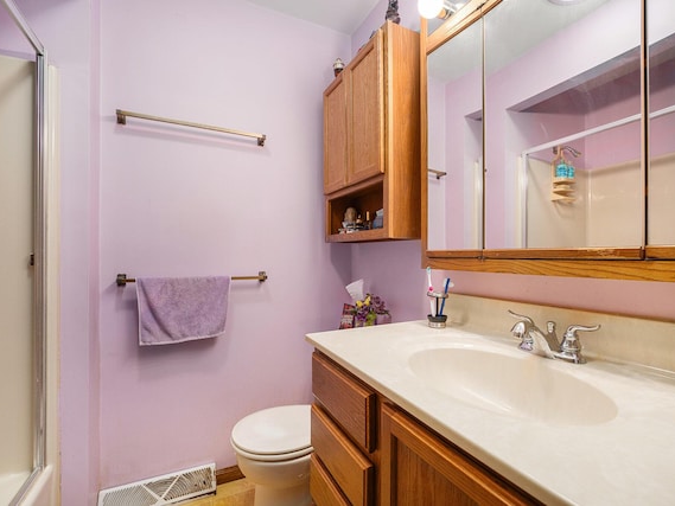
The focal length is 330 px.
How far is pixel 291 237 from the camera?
73.1 inches

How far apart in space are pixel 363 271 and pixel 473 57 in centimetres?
115

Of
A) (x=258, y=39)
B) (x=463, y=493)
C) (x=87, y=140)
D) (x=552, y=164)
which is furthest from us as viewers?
(x=258, y=39)

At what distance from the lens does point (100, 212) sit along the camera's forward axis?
148cm

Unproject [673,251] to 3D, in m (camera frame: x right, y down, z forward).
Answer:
(0.64, 0.00, 0.60)

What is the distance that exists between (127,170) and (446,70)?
55.9 inches

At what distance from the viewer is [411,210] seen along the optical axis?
1308mm

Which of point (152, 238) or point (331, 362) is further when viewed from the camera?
point (152, 238)

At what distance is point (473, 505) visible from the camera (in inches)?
18.9

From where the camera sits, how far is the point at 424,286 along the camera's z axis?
1434 millimetres

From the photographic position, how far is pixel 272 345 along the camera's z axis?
1.81 meters

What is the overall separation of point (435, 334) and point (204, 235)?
1.20m

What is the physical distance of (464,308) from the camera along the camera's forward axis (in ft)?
3.92

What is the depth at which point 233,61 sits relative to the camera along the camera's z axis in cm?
174

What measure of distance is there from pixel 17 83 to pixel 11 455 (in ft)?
4.36

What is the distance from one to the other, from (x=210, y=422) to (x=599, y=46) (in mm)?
2039

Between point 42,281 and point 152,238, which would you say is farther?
point 152,238

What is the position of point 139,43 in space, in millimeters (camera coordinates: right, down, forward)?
(-912, -971, 1560)

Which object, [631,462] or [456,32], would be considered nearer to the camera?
[631,462]

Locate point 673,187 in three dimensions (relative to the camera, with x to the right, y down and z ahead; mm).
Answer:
(669, -130, 630)

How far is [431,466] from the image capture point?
0.56 m

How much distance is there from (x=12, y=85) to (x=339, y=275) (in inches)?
62.6

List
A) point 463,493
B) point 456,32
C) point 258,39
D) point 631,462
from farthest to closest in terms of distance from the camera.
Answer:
point 258,39, point 456,32, point 463,493, point 631,462
